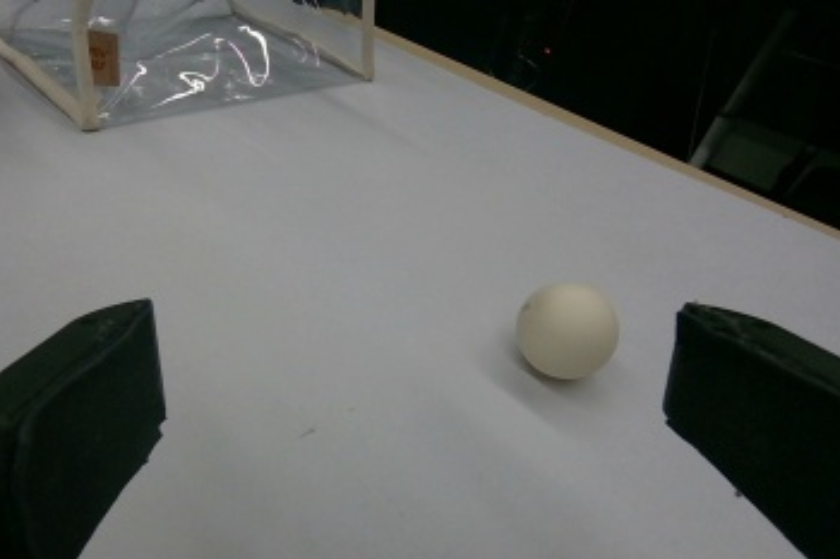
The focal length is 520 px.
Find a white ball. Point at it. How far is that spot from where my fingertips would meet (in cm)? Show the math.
Where the fingertips would meet: at (410, 317), depth ~ 11.2 cm
White ball: at (570, 329), depth ~ 19.9 cm
Ahead = object depth - fingertip depth = 19.9 - 11.2 = 8.7 cm
Right of the fingertips ~ 6.8 cm
Down from the fingertips ~ 1.0 cm
Distance = sqrt(ahead**2 + right**2 + down**2) = sqrt(8.7**2 + 6.8**2 + 1.0**2) = 11.1 cm
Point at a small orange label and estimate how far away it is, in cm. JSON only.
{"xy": [102, 41], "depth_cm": 31.6}
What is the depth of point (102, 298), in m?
0.217
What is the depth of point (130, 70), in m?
0.401
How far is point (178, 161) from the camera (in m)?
0.310
